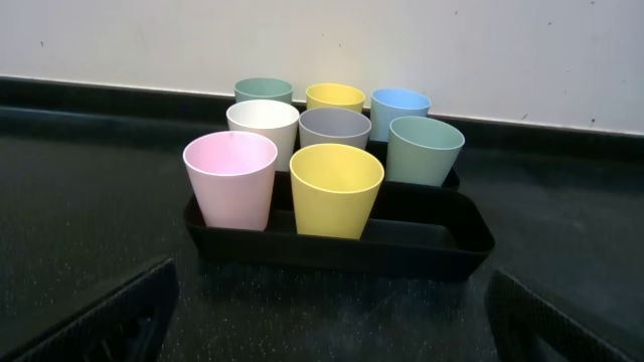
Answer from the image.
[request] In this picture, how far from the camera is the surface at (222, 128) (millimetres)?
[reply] 495
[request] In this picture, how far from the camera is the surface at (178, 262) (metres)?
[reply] 0.280
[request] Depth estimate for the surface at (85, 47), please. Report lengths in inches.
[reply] 18.6
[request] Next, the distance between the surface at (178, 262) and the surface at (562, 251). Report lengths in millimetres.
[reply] 373
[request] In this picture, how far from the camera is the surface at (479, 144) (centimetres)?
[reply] 49.7
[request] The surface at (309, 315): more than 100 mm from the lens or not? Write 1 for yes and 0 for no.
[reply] 1
